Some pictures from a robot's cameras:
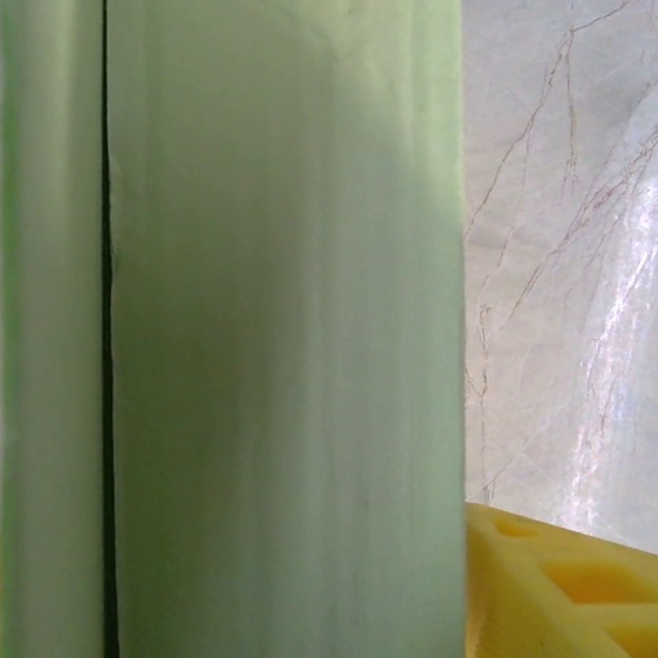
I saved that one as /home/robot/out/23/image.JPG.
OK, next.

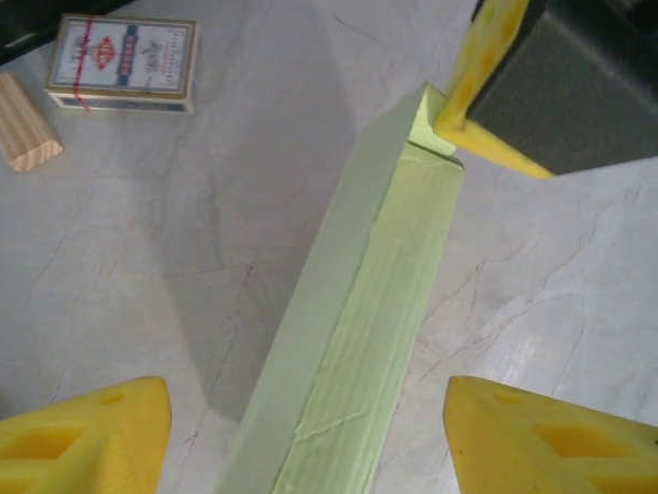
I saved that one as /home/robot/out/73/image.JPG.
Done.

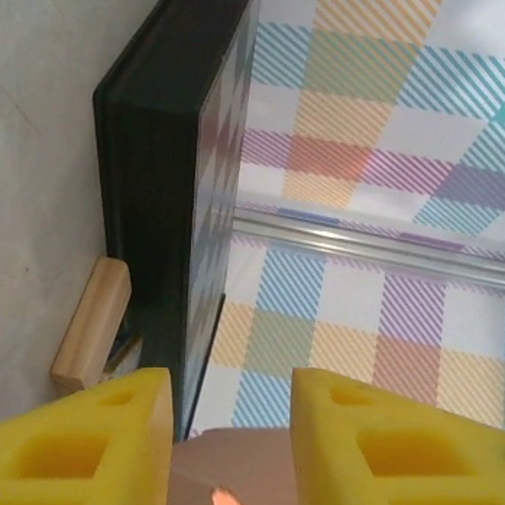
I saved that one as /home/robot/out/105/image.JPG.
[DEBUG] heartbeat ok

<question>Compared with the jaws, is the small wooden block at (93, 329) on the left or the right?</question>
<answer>Left</answer>
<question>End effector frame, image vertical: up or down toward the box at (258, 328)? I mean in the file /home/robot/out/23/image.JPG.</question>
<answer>Up</answer>
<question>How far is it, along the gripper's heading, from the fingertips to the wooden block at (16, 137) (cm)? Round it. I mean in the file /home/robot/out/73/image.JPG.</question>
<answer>Approximately 19 cm</answer>
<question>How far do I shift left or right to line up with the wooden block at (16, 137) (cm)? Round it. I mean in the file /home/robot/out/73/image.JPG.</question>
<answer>Left 17 cm</answer>
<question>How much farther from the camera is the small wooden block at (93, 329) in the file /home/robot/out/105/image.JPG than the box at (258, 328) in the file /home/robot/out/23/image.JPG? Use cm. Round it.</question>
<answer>19 cm</answer>
